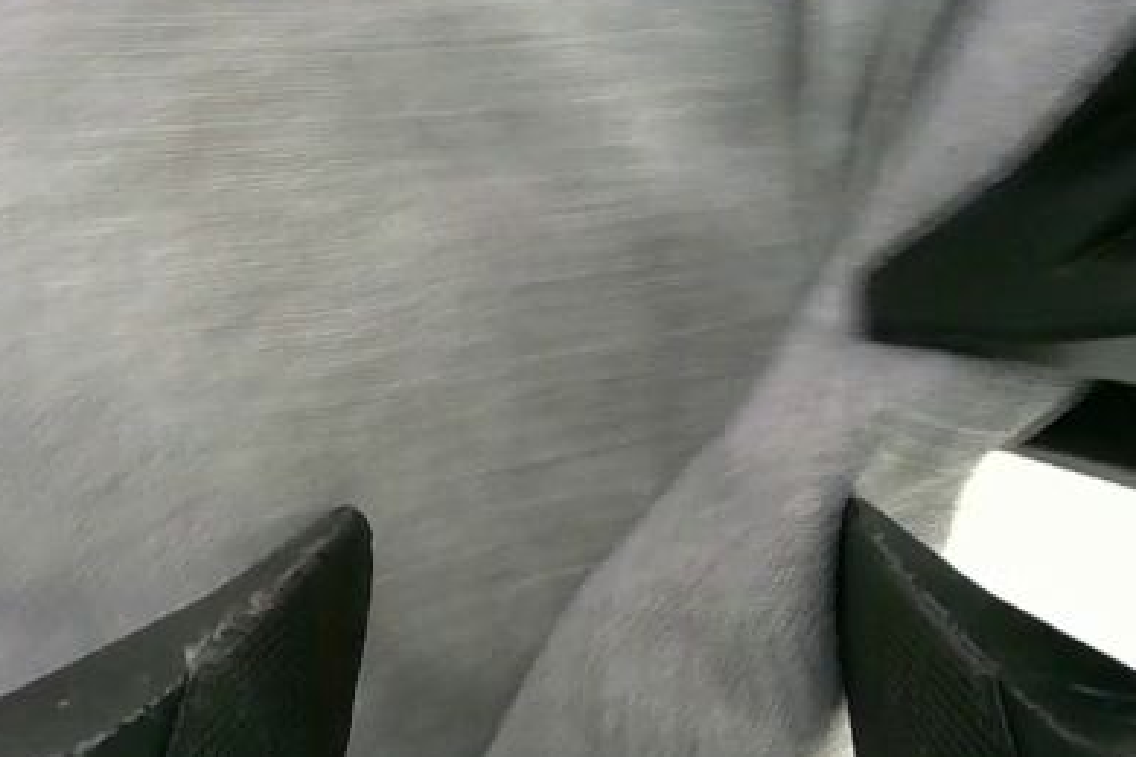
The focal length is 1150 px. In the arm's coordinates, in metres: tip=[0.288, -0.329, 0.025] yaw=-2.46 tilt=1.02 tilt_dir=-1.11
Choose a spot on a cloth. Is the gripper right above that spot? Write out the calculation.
Cloth: at (225, 109)
Spot straight below the gripper: (555, 523)
Offset right in the picture: about -0.047 m
Offset up in the picture: about 0.055 m
Picture right, in the arm's axes = (cos(yaw), sin(yaw)) = (cos(-2.46), sin(-2.46)) = (-0.777, -0.630)
Picture up, in the arm's axes = (-sin(yaw), cos(yaw)) = (0.630, -0.777)
Move = offset right * picture right + offset up * picture up = -0.047 * (-0.777, -0.630) + 0.055 * (0.630, -0.777) = (0.071, -0.013) m
New position = tip + move = (0.288, -0.329) + (0.071, -0.013) = (0.359, -0.342) m
Length of the move = sqrt(0.071^2 + (-0.013)^2) = 0.072 m
Lined up (within 0.02 m)? 0.072 >= 0.02, so no
